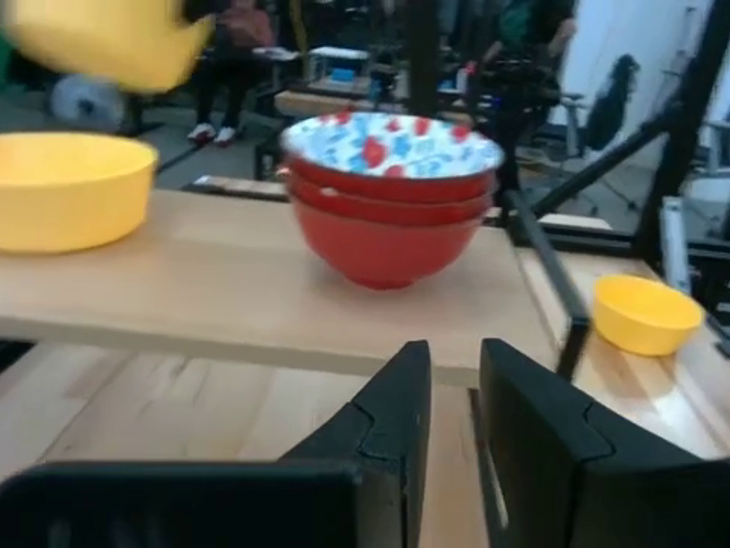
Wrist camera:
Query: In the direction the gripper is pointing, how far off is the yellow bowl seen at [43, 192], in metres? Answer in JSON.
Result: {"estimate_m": 0.160}
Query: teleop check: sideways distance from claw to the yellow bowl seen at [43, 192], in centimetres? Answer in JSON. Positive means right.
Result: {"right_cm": -20.7}
